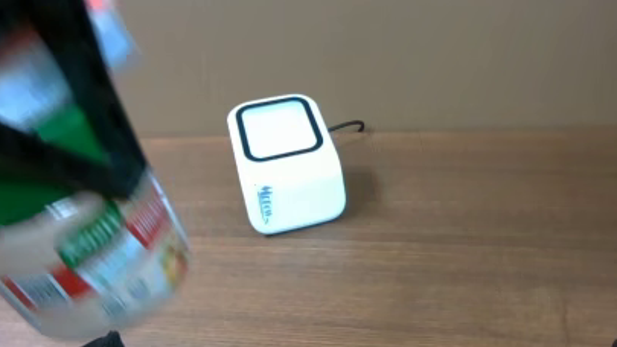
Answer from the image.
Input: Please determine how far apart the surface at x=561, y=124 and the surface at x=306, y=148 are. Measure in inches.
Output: 12.8 inches
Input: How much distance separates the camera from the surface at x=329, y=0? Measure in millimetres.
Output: 561 millimetres
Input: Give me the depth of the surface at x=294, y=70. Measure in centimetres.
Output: 61.4 centimetres
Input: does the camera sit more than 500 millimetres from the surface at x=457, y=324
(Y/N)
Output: N
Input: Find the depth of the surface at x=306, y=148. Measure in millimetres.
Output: 447 millimetres
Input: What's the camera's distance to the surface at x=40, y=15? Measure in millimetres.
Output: 145 millimetres
